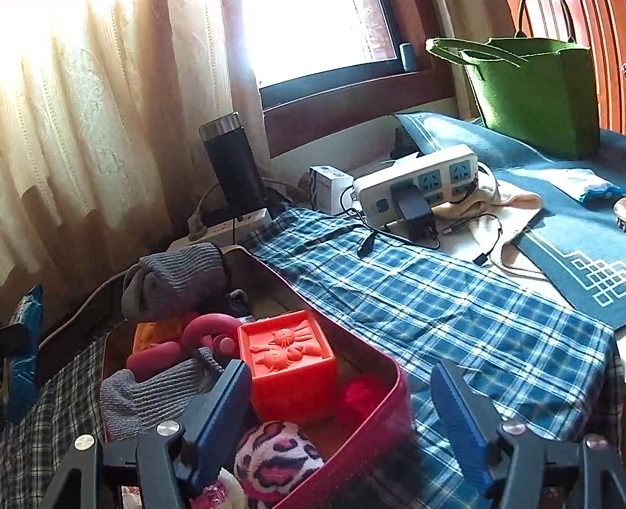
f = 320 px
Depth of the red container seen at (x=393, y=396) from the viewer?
approximately 130 millimetres
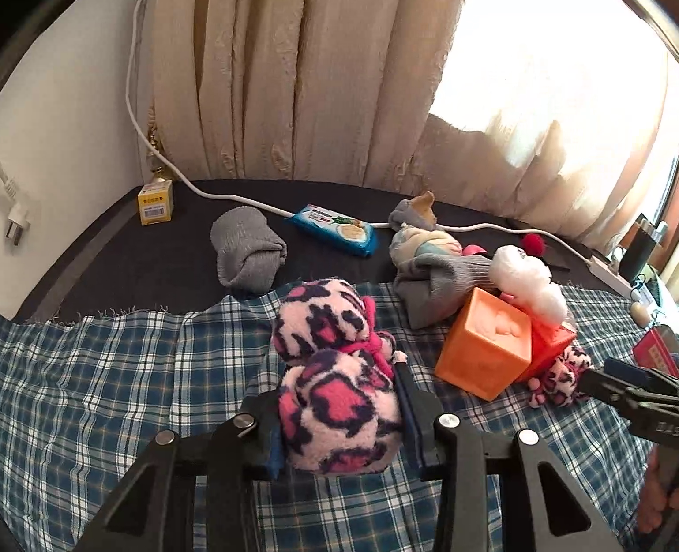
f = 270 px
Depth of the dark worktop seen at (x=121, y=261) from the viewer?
approximately 234 millimetres
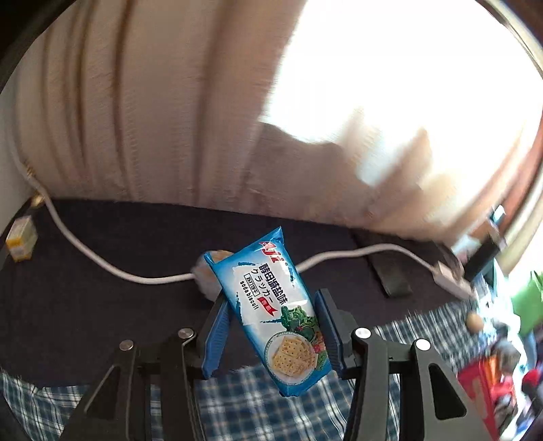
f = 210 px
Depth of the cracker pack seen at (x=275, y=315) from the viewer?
approximately 104 millimetres
